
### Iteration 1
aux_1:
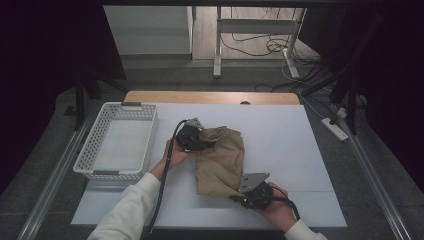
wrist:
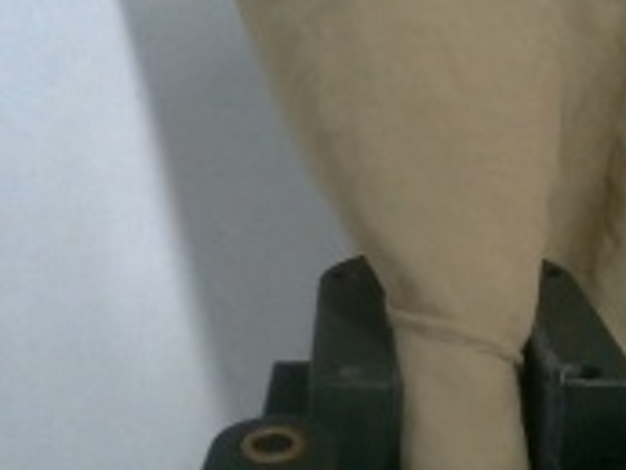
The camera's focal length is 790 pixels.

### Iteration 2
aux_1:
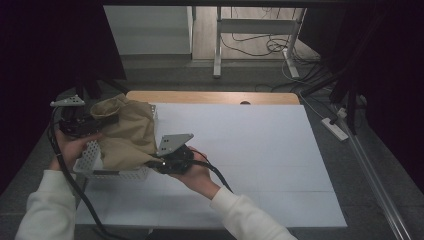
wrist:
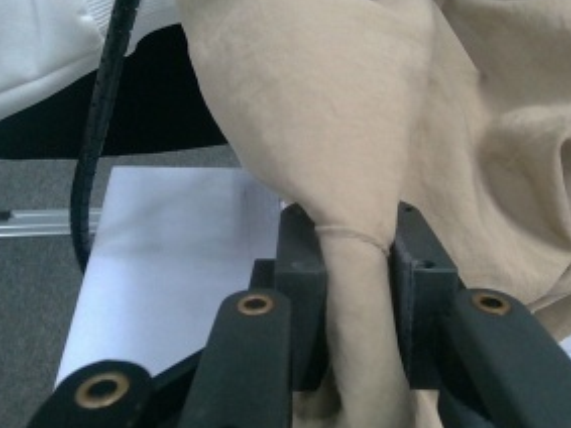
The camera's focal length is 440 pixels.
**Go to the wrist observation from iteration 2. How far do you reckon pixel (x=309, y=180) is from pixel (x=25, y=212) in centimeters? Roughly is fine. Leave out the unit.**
131

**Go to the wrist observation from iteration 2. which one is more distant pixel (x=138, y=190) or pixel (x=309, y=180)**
pixel (x=138, y=190)

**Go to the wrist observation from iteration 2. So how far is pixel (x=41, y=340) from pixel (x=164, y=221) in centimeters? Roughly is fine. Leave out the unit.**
81

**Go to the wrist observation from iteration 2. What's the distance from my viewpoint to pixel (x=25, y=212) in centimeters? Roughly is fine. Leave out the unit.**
120

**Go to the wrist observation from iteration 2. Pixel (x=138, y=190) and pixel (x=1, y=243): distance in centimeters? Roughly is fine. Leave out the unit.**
100

